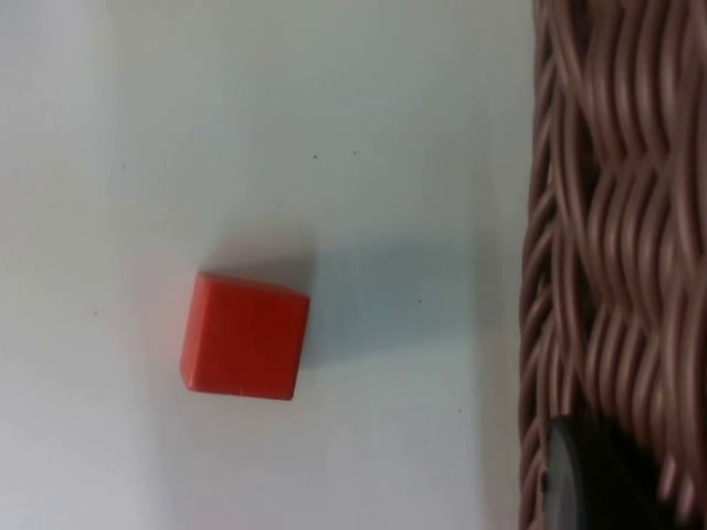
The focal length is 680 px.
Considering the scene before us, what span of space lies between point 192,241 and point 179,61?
51mm

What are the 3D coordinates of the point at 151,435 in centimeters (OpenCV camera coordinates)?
(-6.0, 4.6, 20.0)

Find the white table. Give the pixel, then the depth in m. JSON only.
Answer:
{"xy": [333, 134], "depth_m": 0.212}

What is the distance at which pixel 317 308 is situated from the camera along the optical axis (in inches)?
8.45

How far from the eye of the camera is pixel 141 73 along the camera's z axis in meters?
0.192

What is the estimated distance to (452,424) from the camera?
23.5cm

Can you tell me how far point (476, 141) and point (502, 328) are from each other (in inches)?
2.58

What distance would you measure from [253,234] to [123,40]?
64 millimetres

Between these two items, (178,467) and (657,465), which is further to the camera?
(178,467)

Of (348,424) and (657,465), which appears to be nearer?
(657,465)

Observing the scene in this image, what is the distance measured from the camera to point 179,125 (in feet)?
0.643

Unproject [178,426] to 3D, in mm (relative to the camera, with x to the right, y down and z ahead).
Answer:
(-53, 44, 202)

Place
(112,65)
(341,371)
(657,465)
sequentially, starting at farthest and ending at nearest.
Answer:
(341,371)
(112,65)
(657,465)

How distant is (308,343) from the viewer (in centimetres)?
21.4

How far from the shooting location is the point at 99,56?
0.187 meters

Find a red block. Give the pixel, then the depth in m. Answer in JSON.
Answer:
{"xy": [244, 336], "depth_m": 0.185}

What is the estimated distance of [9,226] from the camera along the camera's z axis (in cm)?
18.3

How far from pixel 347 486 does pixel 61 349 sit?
0.098 m

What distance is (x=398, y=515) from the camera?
0.754 ft
